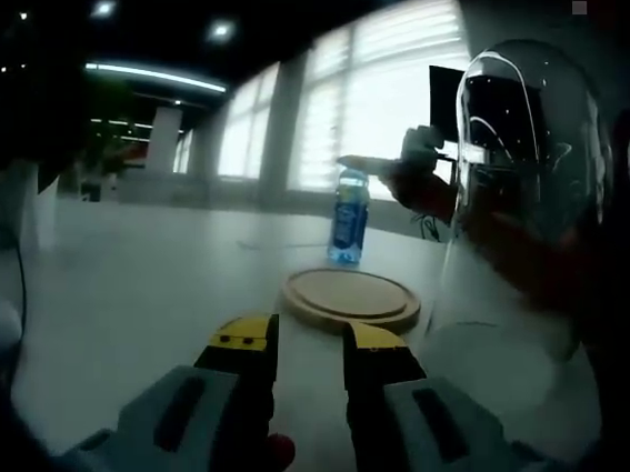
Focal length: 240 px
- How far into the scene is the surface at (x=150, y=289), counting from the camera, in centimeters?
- approximately 21.7 cm
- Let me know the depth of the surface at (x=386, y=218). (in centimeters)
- approximately 152.2 cm
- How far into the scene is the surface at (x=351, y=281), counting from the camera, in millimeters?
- approximately 318 mm
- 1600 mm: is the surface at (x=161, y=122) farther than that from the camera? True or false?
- true
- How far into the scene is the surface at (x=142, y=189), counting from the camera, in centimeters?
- approximately 82.5 cm
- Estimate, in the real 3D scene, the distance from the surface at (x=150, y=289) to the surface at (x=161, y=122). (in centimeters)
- approximately 510.8 cm
